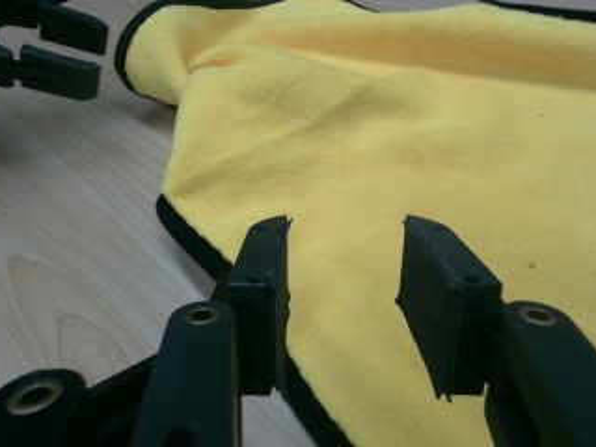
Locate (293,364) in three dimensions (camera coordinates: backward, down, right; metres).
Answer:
(-0.155, 0.054, -0.002)

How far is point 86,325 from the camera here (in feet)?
0.600

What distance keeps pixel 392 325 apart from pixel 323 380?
3.5 cm

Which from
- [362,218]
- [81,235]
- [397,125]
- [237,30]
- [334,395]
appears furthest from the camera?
[237,30]

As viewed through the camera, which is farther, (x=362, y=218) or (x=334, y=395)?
(x=362, y=218)

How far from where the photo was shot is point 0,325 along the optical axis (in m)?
0.191

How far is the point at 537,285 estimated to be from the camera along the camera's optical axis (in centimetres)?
16.4

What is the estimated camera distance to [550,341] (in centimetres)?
6.1

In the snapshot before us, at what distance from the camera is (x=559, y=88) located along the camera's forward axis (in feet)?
0.805

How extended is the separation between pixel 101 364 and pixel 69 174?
141mm

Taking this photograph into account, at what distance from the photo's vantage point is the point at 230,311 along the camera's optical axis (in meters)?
0.070

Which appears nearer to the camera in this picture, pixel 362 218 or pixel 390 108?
pixel 362 218

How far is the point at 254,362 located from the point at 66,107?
31.8 centimetres

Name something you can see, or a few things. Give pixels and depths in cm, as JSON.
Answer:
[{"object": "cloth", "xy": [477, 140], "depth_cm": 22.7}]

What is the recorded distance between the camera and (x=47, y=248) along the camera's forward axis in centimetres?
21.8

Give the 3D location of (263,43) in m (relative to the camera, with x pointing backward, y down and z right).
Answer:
(-0.323, -0.143, -0.027)

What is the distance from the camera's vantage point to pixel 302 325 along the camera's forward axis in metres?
0.164

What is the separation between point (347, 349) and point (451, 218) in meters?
0.083
